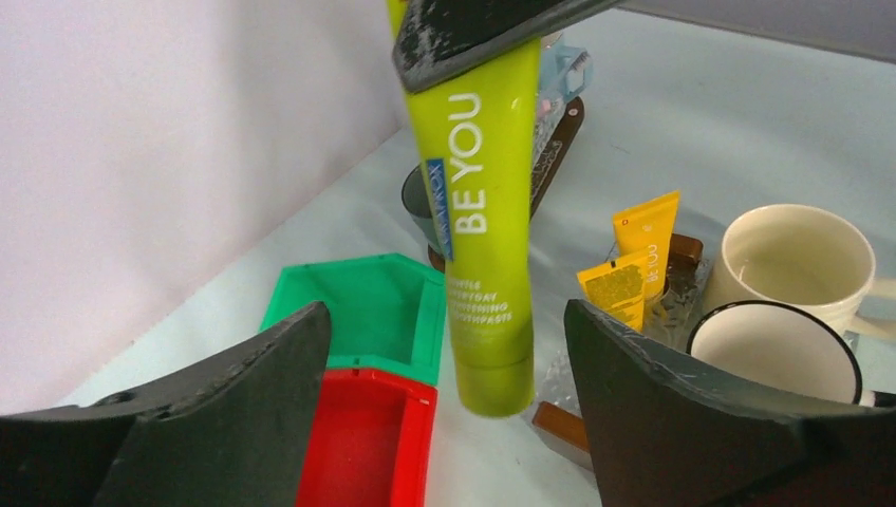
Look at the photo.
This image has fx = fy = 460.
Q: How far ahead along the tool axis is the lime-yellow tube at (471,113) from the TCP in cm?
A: 3.1cm.
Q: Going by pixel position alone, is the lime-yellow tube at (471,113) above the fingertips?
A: Yes.
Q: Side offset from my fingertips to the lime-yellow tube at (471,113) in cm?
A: 0.7cm to the right.
